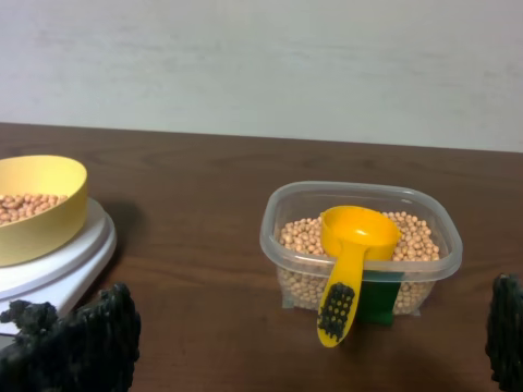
1. Looking down the gripper's axis, how far ahead of the tips is the bowl near (17,206)?
[1] 12 cm
[2] 62 cm
[3] 36 cm
[4] 21 cm
4
2. Compute the lateral displacement of the bowl near (17,206) from the center of the fingertips.
[1] left by 26 cm
[2] right by 26 cm
1
